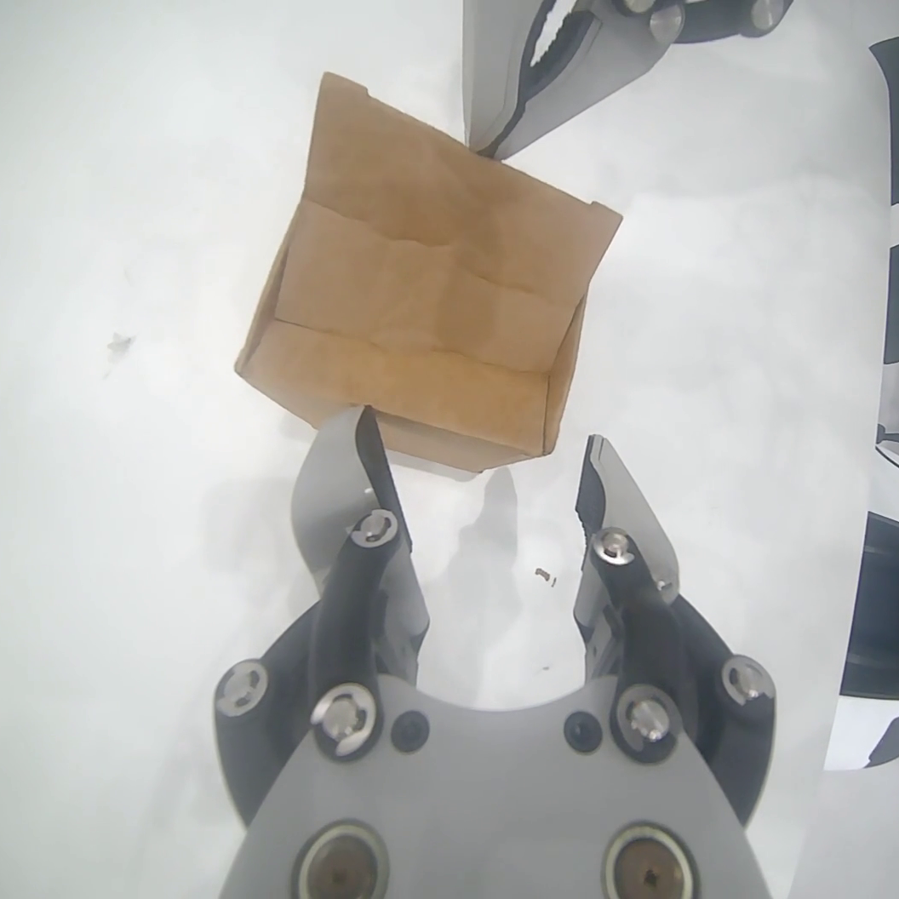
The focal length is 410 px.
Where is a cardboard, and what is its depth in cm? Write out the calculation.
Location: (426, 291)
Edge pixels: (284, 238), (580, 328)
Apparent size = √((580 - 284)² + (328 - 238)²) = 309 px
Actual size ≈ 8.4 cm
Distance = focal length × actual size / apparent size = 410 × 8.4 / 309 = 11.1 cm
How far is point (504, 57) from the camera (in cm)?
7.9
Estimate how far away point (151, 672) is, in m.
0.152
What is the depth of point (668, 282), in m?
0.232
